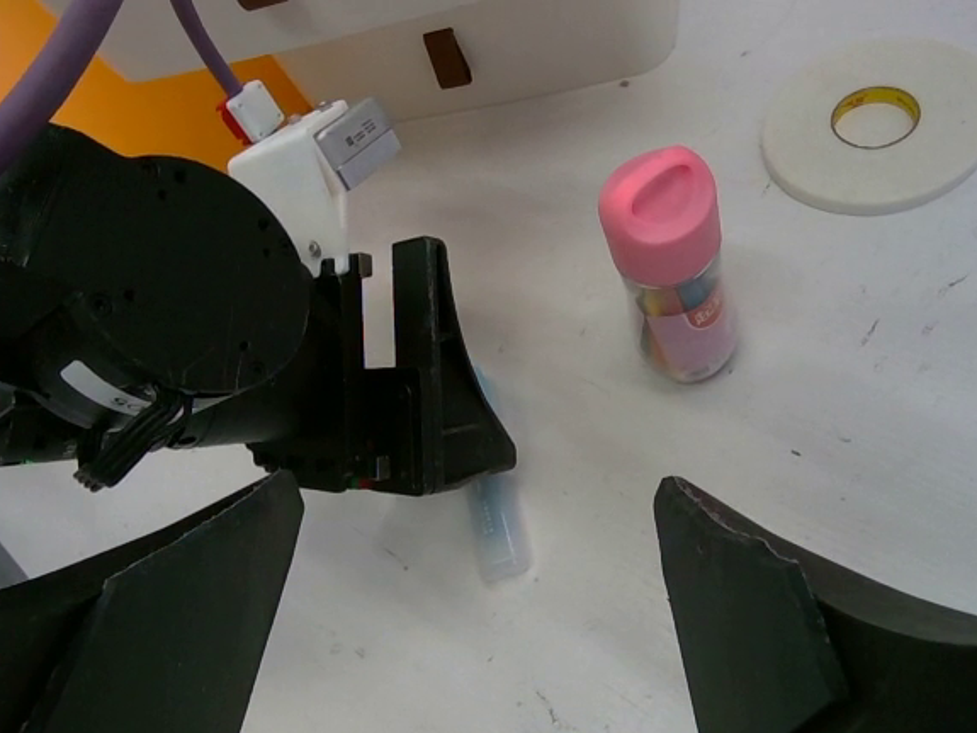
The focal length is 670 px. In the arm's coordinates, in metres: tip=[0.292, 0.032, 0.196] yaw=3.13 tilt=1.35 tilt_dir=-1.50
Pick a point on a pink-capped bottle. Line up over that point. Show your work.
Pink-capped bottle: pixel (675, 264)
Where the gripper would land: (621, 618)
Error right in the picture ≈ 0.046 m
Error up in the picture ≈ 0.106 m
Picture right, in the arm's axes = (cos(yaw), sin(yaw)) = (cos(3.13), sin(3.13)) = (-1.000, 0.012)
Picture up, in the arm's axes = (-sin(yaw), cos(yaw)) = (-0.012, -1.000)
Move = error right × picture right + error up × picture up = 0.046 × (-1.000, 0.012) + 0.106 × (-0.012, -1.000) = (-0.047, -0.105) m
New position = tip + move = (0.292, 0.032) + (-0.047, -0.105) = (0.245, -0.073) m
Distance to move = √((-0.047)² + (-0.105)²) = 0.115 m
Lined up before moving (within 0.02 m)? 0.115 ≥ 0.02, so no
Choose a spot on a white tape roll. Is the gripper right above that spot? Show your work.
White tape roll: pixel (879, 119)
Where the gripper would land: (621, 618)
Error right in the picture ≈ 0.156 m
Error up in the picture ≈ 0.245 m
Picture right, in the arm's axes = (cos(yaw), sin(yaw)) = (cos(3.13), sin(3.13)) = (-1.000, 0.012)
Picture up, in the arm's axes = (-sin(yaw), cos(yaw)) = (-0.012, -1.000)
Move = error right × picture right + error up × picture up = 0.156 × (-1.000, 0.012) + 0.245 × (-0.012, -1.000) = (-0.159, -0.243) m
New position = tip + move = (0.292, 0.032) + (-0.159, -0.243) = (0.133, -0.211) m
Distance to move = √((-0.159)² + (-0.243)²) = 0.290 m
Lined up (within 0.02 m)? 0.290 ≥ 0.02, so no
